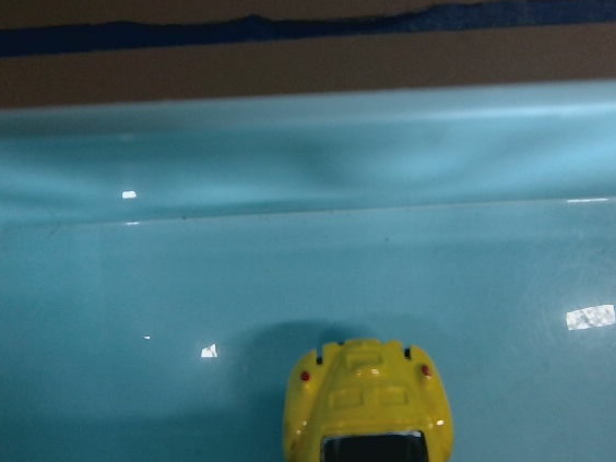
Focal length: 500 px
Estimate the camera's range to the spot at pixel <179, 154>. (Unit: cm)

Approximately 14.0 cm.

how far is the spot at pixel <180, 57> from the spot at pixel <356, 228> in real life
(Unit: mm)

Approximately 86 mm.

